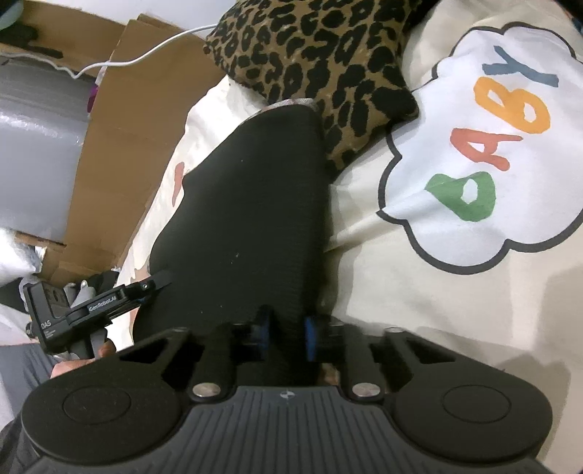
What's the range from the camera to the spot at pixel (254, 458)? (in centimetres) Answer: 3.7
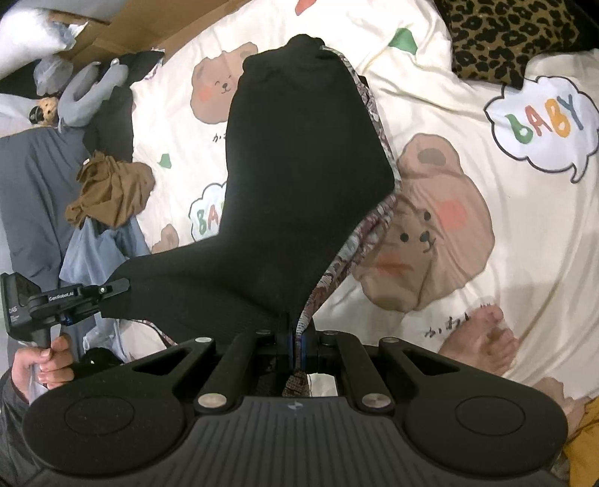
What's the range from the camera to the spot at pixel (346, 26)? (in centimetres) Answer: 33.1
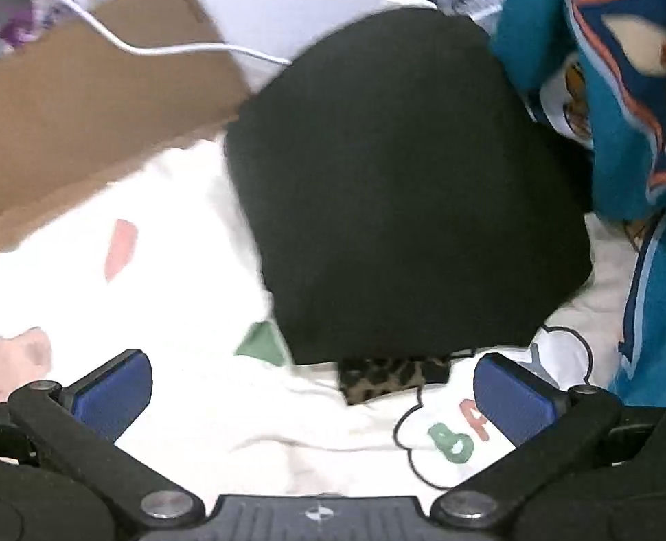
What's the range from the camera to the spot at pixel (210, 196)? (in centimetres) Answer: 55.5
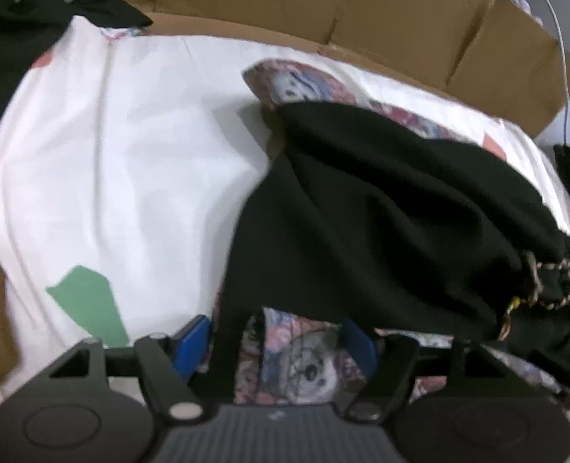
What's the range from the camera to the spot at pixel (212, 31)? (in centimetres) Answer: 40.8
